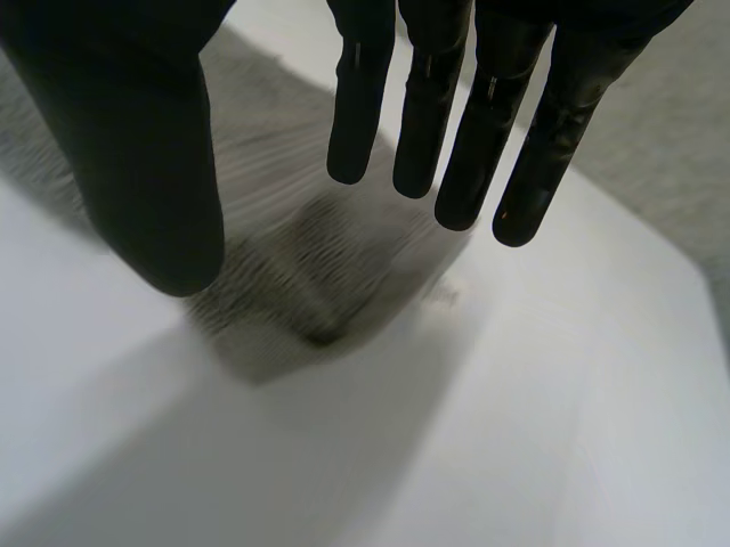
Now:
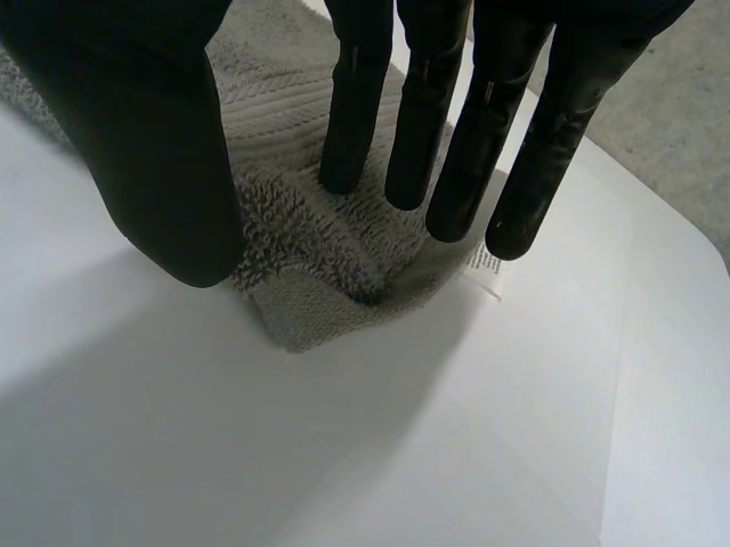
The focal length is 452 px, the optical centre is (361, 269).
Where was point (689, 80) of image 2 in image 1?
[663, 111]
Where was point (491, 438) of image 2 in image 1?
[449, 476]
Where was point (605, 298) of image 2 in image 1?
[573, 333]
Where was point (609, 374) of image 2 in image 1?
[572, 408]
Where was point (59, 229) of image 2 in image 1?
[70, 311]
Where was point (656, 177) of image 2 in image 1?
[638, 202]
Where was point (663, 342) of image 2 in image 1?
[631, 372]
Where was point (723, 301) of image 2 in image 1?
[702, 325]
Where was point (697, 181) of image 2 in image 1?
[677, 206]
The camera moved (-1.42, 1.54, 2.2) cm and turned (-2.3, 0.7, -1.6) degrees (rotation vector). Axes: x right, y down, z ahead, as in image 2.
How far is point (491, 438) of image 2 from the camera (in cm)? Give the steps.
Match in image 1: (449, 476)
Lens distortion: small
Corrected for the turn = (449, 476) rotated by (2.3, -0.7, 1.6) degrees = (436, 456)
Disparity in x = 436 - 491 = -55 px
Pixels from centre = 436 - 361 = 75 px
Depth = (focal length · move right - pixels from centre · move ahead) / disparity = (452 · (-1.42) - 75 · 2.2) / (-55) = (-641.84 - 165) / (-55) = -806.84 / (-55) = 14.7 cm
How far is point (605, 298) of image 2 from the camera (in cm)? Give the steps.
Match in image 1: (573, 333)
Lens distortion: small
Corrected for the turn = (573, 333) rotated by (2.3, -0.7, 1.6) degrees = (564, 320)
Disparity in x = 564 - 605 = -41 px
Pixels from centre = 564 - 361 = 203 px
Depth = (focal length · move right - pixels from centre · move ahead) / disparity = (452 · (-1.42) - 203 · 2.2) / (-41) = (-641.84 - 446.6) / (-41) = -1088.44 / (-41) = 26.5 cm
